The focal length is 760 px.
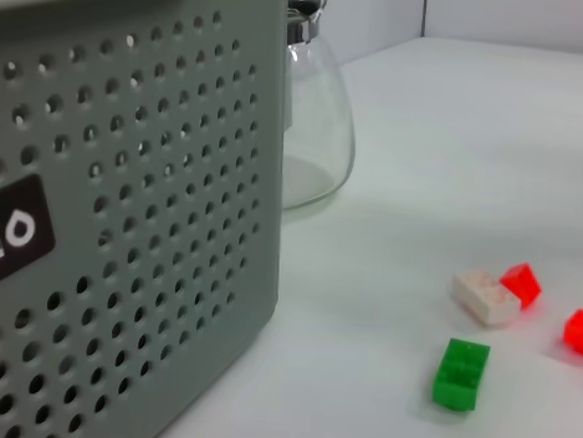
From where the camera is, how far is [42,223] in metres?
0.190

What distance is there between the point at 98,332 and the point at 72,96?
0.069 meters

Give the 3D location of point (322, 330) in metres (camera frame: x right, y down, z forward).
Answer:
(0.014, 0.049, 0.335)

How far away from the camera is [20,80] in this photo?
176 millimetres

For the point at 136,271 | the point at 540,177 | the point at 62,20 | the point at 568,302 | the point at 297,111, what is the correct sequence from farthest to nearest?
the point at 540,177, the point at 297,111, the point at 568,302, the point at 136,271, the point at 62,20

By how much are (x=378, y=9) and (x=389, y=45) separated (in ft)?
0.173

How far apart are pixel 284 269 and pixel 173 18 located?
0.190 m

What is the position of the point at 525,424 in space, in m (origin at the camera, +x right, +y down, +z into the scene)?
(0.085, 0.075, 0.278)

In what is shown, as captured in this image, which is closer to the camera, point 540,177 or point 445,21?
point 540,177

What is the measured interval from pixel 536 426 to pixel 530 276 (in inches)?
3.70

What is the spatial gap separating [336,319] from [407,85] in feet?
1.404

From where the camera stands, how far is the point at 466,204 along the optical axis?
1.523 ft

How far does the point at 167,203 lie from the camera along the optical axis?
0.236 m

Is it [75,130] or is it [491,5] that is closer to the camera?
[75,130]

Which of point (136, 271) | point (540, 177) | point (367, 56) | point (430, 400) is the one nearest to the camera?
point (136, 271)

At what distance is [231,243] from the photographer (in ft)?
0.901

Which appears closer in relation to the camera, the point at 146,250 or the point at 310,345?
the point at 146,250

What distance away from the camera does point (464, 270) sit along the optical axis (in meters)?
0.386

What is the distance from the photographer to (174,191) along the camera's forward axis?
23.7cm

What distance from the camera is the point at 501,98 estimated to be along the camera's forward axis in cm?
67.8

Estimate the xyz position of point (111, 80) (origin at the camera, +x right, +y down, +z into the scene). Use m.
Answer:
(-0.048, -0.037, 0.202)

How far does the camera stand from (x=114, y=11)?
0.648 ft

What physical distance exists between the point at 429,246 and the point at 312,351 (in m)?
0.121
